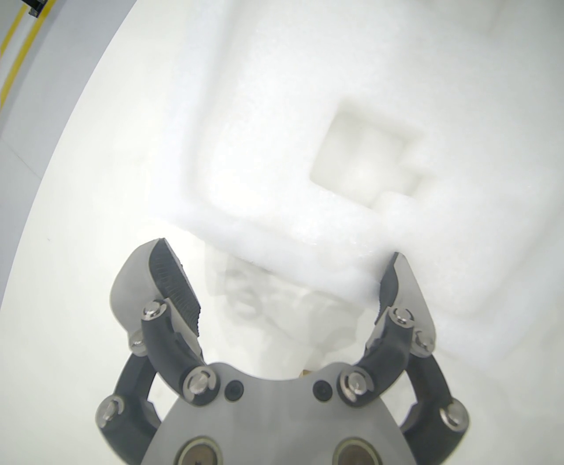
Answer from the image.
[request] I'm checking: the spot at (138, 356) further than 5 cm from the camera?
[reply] Yes
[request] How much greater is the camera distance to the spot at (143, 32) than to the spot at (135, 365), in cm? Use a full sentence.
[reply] The depth gap between the spot at (135, 365) and the farther spot at (143, 32) is 7.0 cm.
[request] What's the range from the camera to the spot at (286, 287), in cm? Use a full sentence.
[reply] Along the camera's viewing axis, the spot at (286, 287) is 14.9 cm out.
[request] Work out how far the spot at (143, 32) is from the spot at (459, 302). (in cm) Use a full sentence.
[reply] The vector from the spot at (143, 32) to the spot at (459, 302) has a length of 28.2 cm.
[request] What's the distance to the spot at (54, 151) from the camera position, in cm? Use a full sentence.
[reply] From the viewpoint of this photo, the spot at (54, 151) is 16.2 cm away.
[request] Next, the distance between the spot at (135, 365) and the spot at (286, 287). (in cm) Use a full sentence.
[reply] The spot at (135, 365) and the spot at (286, 287) are 9.6 cm apart.
